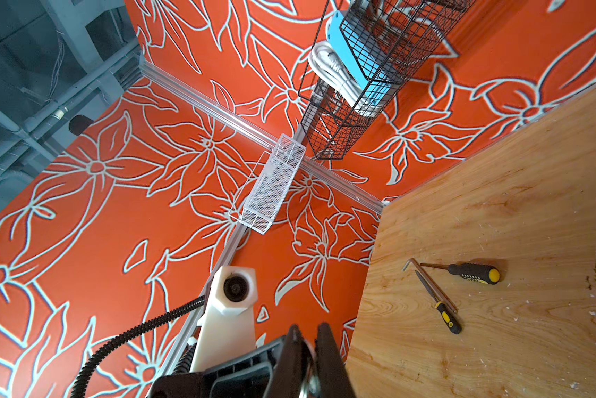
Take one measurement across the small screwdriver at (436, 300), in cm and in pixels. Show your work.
Real size: about 15.9 cm
Edge pixels: (415, 270), (459, 333)
Apparent size = sqrt((459 - 415)^2 + (333 - 270)^2) = 77 px
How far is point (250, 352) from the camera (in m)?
0.12
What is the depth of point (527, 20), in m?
0.37
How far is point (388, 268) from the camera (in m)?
0.66
